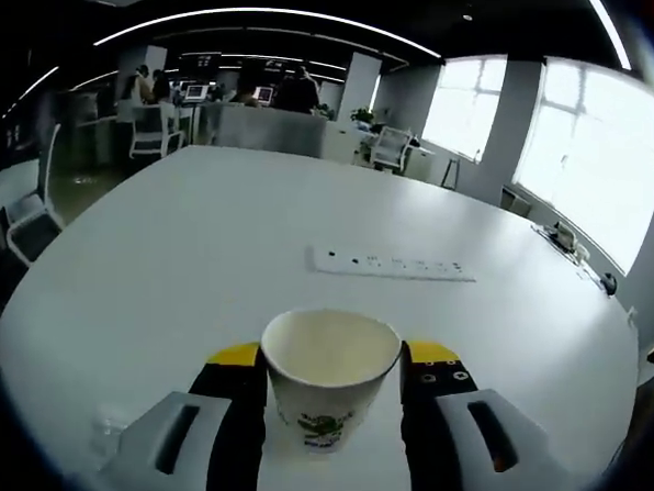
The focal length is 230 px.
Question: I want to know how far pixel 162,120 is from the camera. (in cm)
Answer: Roughly 164.2 centimetres from the viewpoint.

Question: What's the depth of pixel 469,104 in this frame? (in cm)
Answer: About 260.3 centimetres from the camera.

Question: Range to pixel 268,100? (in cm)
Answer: About 257.0 centimetres.

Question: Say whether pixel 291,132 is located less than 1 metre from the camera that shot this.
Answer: yes

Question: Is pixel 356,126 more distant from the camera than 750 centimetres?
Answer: no

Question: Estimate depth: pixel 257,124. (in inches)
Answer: That's 30.6 inches.

